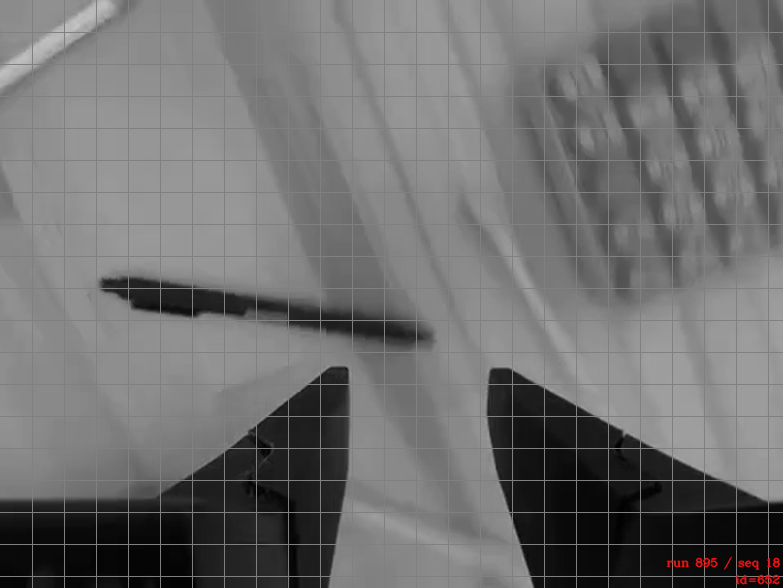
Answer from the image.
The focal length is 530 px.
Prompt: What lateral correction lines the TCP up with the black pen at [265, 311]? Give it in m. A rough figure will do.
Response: 0.06 m left

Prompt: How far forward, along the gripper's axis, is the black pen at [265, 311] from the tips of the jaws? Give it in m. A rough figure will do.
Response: 0.12 m

